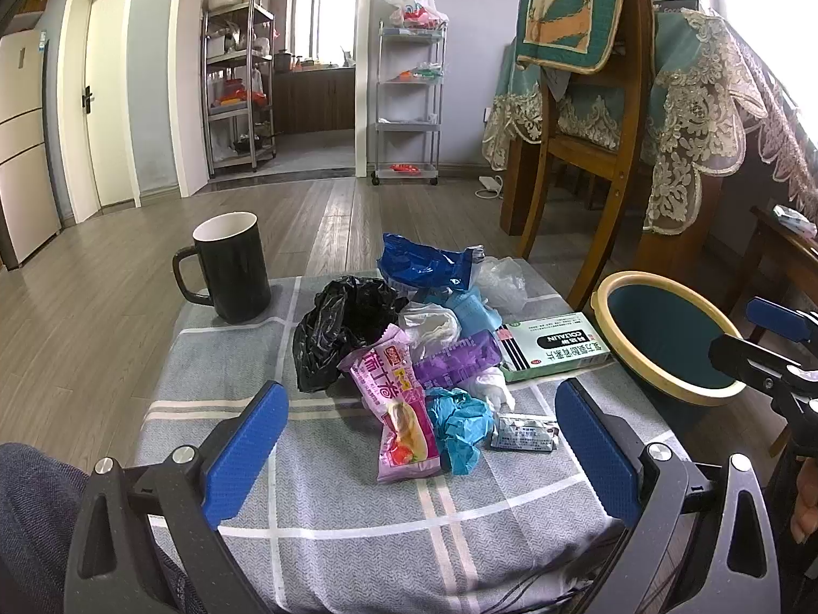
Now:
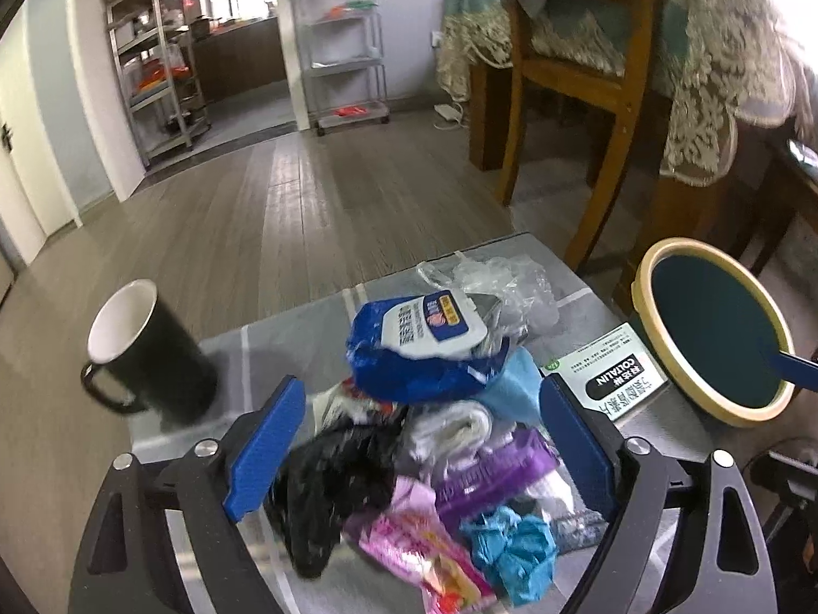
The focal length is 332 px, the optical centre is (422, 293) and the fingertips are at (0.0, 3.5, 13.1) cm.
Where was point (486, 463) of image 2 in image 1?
[450, 347]
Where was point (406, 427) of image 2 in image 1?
[402, 308]
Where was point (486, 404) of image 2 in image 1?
[457, 315]
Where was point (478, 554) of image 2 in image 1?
[432, 410]
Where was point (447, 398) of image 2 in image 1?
[430, 283]
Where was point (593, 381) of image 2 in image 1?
[543, 338]
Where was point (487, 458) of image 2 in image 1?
[452, 345]
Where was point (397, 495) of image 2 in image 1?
[386, 336]
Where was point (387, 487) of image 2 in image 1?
[380, 328]
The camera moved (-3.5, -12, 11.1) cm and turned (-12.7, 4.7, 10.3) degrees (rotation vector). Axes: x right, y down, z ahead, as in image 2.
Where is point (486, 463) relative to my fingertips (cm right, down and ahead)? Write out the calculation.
In image 1: (450, 347)
Lens distortion: too large to triangulate
Estimated depth: about 17.6 cm
Right of the camera: about 3.8 cm
Down from the camera: about 10.0 cm
Offset = (right, down, depth) - fingertips = (3.8, 10.0, 17.6) - (0.0, 3.5, 13.1) = (3.8, 6.5, 4.5) cm
Would the fingertips close on that exact spot? no
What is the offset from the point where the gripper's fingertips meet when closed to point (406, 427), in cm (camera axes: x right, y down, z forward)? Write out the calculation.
In image 1: (402, 308)
Lens distortion: small
Without the rotation = (402, 308) rotated by (12.7, -4.7, -10.3) degrees = (370, 240)
Shift in y = 240 - 427 = -187 px
Pixels from centre = 240 - 293 = -53 px
Depth = (focal length * move down - pixels from centre * move ahead) / shift = (332 * (-12) - (-53) * 11.1) / (-187) = (-3984 - (-588.3)) / (-187) = -3395.7 / (-187) = 18.2 cm
Right of the camera: about -1.0 cm
Down from the camera: about 7.7 cm
Offset = (right, down, depth) - fingertips = (-1.0, 7.7, 18.2) - (0.0, 3.5, 13.1) = (-1.0, 4.2, 5.1) cm
Would the fingertips close on that exact spot? no
